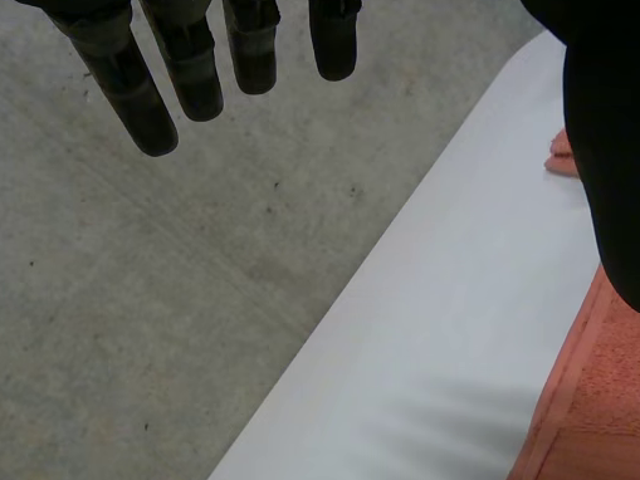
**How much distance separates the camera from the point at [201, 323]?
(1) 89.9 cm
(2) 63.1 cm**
(2) 63.1 cm

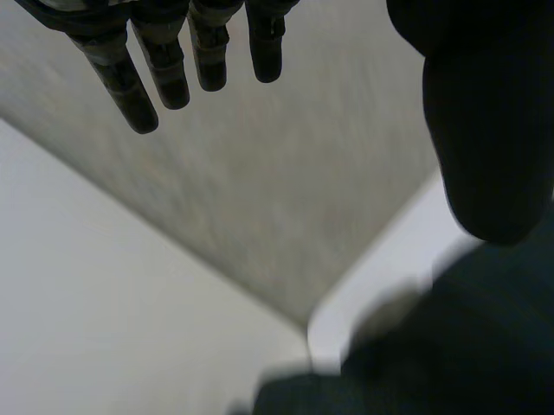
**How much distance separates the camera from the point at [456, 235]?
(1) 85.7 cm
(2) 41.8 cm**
(2) 41.8 cm

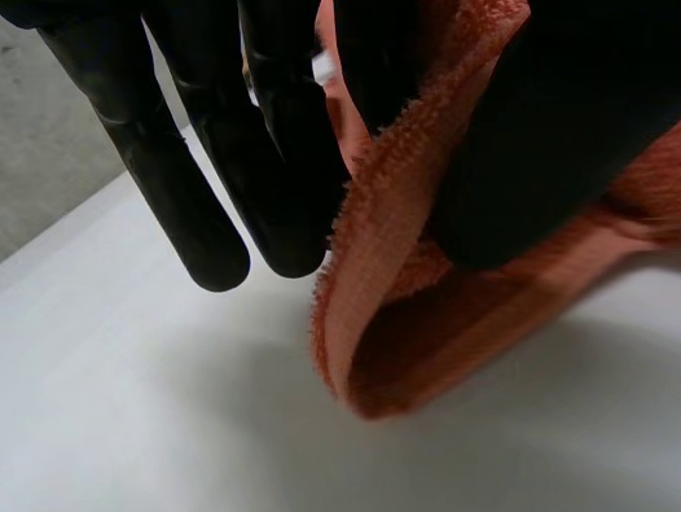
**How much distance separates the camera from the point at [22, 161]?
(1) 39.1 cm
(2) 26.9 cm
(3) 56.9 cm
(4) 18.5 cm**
(3) 56.9 cm

